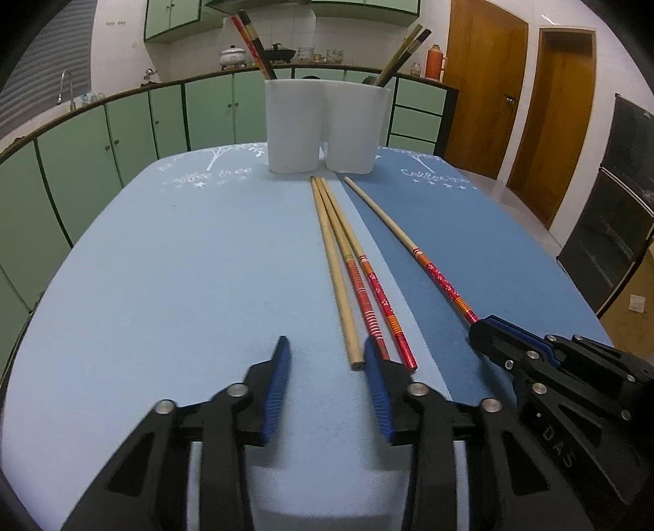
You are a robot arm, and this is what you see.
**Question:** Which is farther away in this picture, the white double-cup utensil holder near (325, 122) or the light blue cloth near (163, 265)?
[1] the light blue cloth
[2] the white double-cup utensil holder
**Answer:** [2]

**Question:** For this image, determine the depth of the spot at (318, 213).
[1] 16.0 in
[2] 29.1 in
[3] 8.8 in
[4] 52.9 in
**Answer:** [3]

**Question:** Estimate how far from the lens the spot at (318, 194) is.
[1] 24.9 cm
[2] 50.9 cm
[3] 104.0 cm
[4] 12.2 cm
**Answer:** [1]

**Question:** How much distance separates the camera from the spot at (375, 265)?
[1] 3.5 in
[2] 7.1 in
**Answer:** [2]

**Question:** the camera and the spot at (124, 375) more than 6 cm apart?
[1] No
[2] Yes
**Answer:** [2]

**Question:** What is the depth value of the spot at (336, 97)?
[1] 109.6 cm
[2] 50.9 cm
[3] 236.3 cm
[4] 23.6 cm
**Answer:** [4]

